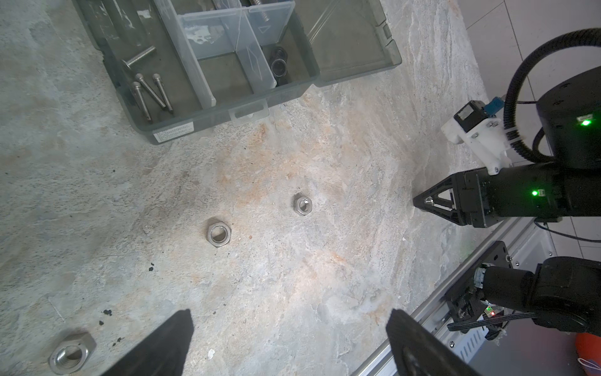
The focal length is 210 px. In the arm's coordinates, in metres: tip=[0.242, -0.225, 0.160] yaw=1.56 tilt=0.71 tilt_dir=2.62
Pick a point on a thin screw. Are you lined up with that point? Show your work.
Thin screw: pixel (155, 76)
Where the gripper would land, going straight down: (234, 268)
Error right in the picture ≈ -0.087 m
Error up in the picture ≈ 0.184 m
Picture right, in the arm's axes = (cos(yaw), sin(yaw)) = (cos(1.56), sin(1.56)) = (0.011, 1.000)
Picture up, in the arm's axes = (-sin(yaw), cos(yaw)) = (-1.000, 0.011)
Move = error right × picture right + error up × picture up = -0.087 × (0.011, 1.000) + 0.184 × (-1.000, 0.011) = (-0.185, -0.085) m
New position = tip + move = (0.242, -0.225) + (-0.185, -0.085) = (0.057, -0.310) m
Length of the move = √((-0.185)² + (-0.085)²) = 0.204 m
Lined up (within 0.02 m)? 0.204 ≥ 0.02, so no
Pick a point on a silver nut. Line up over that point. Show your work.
Silver nut: pixel (74, 350)
Where the gripper would land, going straight down: (234, 268)
Error right in the picture ≈ -0.132 m
Error up in the picture ≈ -0.054 m
Picture right, in the arm's axes = (cos(yaw), sin(yaw)) = (cos(1.56), sin(1.56)) = (0.011, 1.000)
Picture up, in the arm's axes = (-sin(yaw), cos(yaw)) = (-1.000, 0.011)
Move = error right × picture right + error up × picture up = -0.132 × (0.011, 1.000) + (-0.054) × (-1.000, 0.011) = (0.053, -0.133) m
New position = tip + move = (0.242, -0.225) + (0.053, -0.133) = (0.295, -0.358) m
Length of the move = √(0.053² + (-0.133)²) = 0.143 m
Lined up before moving (within 0.02 m)? 0.143 ≥ 0.02, so no
